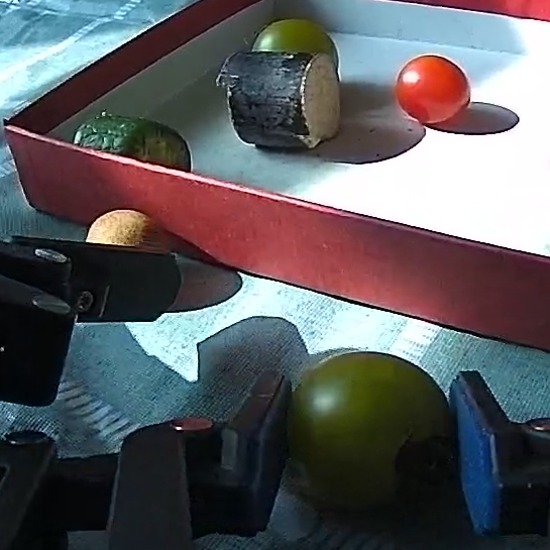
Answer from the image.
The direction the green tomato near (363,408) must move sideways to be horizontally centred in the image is left.
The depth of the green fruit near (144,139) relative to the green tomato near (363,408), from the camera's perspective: farther.
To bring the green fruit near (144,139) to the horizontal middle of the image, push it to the right.
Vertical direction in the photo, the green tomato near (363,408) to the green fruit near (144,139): up.
